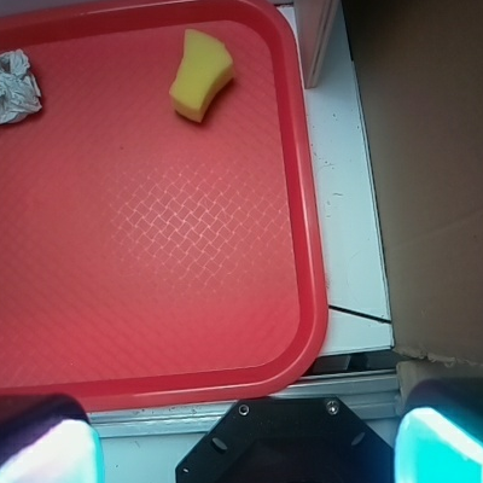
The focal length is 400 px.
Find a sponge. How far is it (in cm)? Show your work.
Location: (201, 75)
Opposite edges: (191, 121), (213, 38)
Size in the image = √((213 - 191)² + (121 - 38)²) = 86 px
Real size ≈ 5.9 cm
Depth = focal length × real size / size in the image = 400 × 5.9 / 86 = 27.4 cm
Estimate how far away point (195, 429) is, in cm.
28.5
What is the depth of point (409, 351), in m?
0.27
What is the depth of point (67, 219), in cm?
29.7
